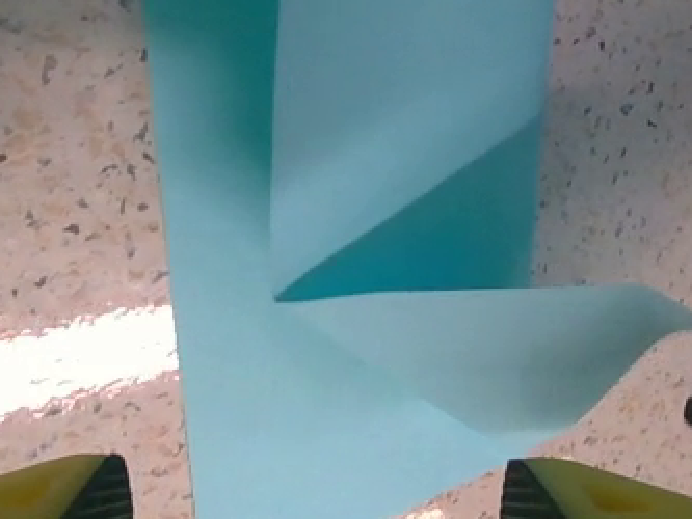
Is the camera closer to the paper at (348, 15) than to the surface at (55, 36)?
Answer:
no
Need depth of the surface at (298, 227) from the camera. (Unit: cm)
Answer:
approximately 17.1 cm
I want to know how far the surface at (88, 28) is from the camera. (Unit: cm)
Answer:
approximately 13.4 cm
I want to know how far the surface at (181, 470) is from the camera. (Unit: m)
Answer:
approximately 0.176 m
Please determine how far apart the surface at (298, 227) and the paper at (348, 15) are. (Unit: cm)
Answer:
approximately 4.5 cm
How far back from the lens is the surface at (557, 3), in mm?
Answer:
approximately 190 mm
